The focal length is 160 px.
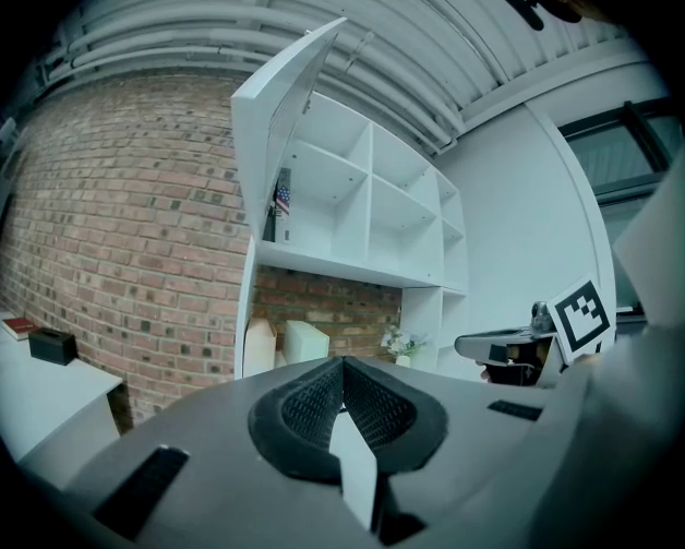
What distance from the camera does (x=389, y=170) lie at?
80.7 cm

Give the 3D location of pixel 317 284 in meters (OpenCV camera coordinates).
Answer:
(-0.106, 0.042, 0.703)

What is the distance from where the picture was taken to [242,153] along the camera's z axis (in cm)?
9.5

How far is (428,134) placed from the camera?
1095 millimetres

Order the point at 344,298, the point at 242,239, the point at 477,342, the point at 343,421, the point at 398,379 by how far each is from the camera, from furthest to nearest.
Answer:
the point at 344,298
the point at 242,239
the point at 343,421
the point at 477,342
the point at 398,379

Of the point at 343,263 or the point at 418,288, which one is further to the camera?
the point at 418,288

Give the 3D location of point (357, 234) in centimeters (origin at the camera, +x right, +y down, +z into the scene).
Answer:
(4.6, -12.7, 50.7)

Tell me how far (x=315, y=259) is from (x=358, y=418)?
0.349 metres

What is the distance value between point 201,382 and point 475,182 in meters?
2.048

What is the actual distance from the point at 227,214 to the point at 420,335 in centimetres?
96.1

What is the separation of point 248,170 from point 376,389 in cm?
18.6

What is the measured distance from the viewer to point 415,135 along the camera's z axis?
4.223 feet

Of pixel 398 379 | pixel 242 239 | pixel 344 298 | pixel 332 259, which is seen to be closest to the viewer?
pixel 398 379

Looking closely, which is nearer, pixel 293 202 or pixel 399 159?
pixel 293 202

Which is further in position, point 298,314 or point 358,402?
point 298,314

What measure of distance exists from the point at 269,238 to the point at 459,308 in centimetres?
94.2

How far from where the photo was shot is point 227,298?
529mm

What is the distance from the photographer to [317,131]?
0.603m

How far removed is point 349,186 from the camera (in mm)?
564

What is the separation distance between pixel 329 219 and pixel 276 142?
1.658ft

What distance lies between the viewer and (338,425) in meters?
0.431

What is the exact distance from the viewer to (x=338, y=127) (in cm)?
57.9

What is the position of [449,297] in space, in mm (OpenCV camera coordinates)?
(608, 129, 835)
